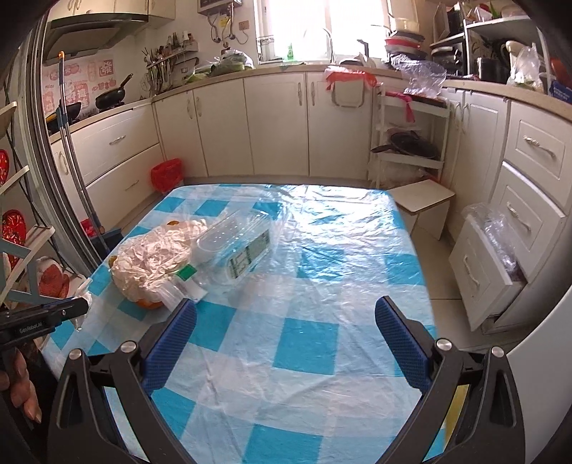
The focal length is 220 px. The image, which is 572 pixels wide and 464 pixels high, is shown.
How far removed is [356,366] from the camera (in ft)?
0.542

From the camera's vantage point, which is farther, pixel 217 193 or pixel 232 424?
pixel 217 193

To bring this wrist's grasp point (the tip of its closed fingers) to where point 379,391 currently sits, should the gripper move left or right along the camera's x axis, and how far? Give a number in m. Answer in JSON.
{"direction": "right", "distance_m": 0.078}

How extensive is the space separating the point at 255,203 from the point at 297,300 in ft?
0.750

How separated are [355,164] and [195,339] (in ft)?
4.169

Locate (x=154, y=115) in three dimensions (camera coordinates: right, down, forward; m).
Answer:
(-0.977, -0.923, 1.233)

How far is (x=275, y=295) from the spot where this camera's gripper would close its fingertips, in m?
0.116

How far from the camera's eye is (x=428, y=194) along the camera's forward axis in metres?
0.755

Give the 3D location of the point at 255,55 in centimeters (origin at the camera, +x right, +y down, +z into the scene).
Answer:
(-24.6, -149.4, 130.7)

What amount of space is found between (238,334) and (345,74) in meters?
1.131

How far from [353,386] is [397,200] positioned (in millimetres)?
715

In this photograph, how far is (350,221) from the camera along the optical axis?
0.340 metres

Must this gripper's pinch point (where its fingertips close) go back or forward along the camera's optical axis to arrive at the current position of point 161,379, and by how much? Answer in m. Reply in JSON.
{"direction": "back", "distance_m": 0.066}

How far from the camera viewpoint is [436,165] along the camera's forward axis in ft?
2.866

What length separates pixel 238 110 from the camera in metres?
1.161

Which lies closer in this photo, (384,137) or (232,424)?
(232,424)

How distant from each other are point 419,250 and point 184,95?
5.447 ft

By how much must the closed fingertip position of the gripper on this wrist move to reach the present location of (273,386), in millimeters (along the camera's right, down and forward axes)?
(-12, 89, 29)

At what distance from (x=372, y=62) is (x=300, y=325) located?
1558 mm

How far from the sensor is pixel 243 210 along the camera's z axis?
1.281 feet

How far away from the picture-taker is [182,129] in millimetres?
1290

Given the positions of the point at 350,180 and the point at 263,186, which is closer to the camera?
the point at 263,186

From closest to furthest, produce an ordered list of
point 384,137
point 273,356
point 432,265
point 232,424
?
point 232,424
point 273,356
point 432,265
point 384,137

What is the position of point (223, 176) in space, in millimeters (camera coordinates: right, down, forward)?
(-446, -447, 1483)

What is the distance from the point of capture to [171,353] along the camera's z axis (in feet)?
0.250

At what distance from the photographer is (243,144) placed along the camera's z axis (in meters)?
1.302

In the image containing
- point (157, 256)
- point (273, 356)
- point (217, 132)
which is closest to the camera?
point (273, 356)
